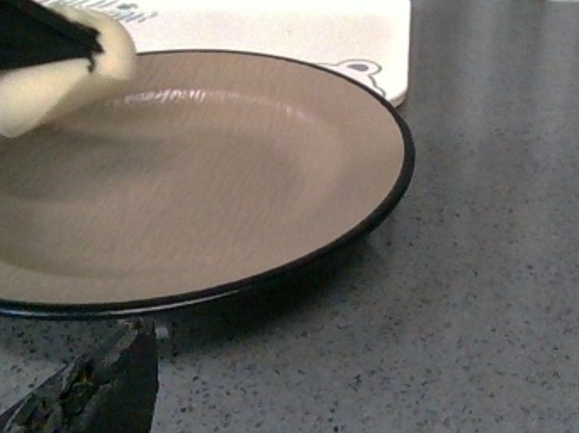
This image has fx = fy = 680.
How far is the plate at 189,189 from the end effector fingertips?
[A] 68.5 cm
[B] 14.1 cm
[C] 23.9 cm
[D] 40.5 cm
C

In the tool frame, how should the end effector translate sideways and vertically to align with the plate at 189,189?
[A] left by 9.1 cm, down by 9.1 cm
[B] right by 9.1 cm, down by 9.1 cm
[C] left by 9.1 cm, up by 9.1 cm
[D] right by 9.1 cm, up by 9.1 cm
A

